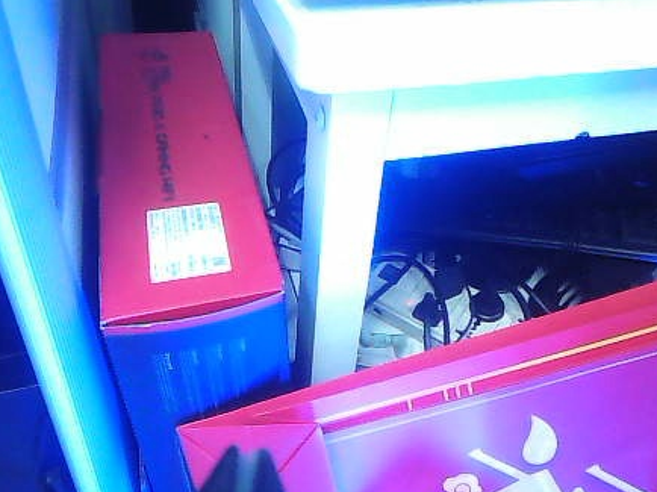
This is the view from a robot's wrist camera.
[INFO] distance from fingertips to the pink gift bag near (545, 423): 433 millimetres.
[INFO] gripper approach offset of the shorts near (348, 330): Not in frame.
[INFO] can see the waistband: No.
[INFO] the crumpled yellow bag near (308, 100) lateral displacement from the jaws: No crumpled yellow bag in this image.
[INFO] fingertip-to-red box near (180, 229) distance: 366 millimetres.
